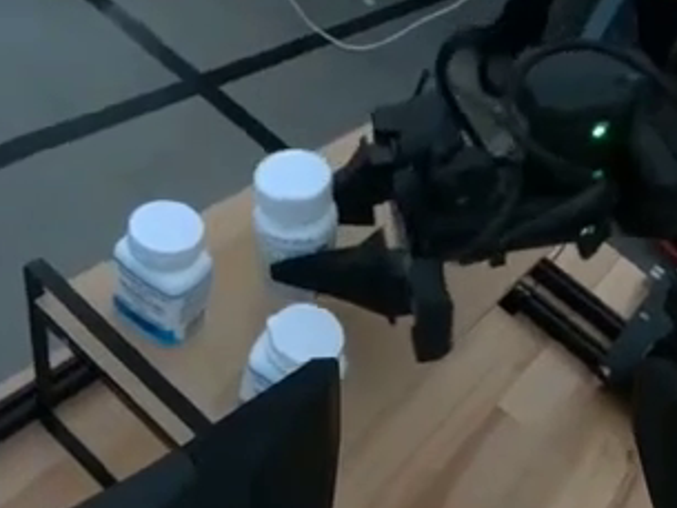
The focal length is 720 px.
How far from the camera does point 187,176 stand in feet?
6.579

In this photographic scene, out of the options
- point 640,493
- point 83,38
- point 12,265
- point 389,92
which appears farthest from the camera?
point 389,92

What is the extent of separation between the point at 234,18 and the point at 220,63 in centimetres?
29.0

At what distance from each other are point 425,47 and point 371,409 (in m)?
2.400

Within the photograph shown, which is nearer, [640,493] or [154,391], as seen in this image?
[154,391]

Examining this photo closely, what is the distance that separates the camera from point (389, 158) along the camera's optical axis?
1.482 feet

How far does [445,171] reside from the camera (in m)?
0.393

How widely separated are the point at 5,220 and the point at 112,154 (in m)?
0.342

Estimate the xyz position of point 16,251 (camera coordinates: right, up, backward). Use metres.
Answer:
(-0.714, 0.003, -1.712)

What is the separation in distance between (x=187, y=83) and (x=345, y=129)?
499 mm

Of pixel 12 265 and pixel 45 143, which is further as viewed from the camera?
pixel 45 143

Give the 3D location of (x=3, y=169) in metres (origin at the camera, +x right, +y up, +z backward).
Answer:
(-0.805, 0.204, -1.862)

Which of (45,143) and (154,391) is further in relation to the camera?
(45,143)

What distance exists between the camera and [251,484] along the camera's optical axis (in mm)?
68

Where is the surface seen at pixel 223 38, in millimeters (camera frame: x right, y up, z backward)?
(-376, 721, -2494)

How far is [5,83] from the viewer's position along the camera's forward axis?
2072 mm

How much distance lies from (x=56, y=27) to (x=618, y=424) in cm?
213.6

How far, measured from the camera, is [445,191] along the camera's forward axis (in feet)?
1.335

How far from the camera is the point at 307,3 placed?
110.41 inches

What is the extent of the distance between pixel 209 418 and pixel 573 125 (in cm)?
24.9

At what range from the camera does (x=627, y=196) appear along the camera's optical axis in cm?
42.3

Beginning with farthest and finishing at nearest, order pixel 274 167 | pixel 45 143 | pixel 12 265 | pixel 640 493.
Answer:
pixel 45 143 → pixel 12 265 → pixel 640 493 → pixel 274 167

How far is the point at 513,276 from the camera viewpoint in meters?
0.569
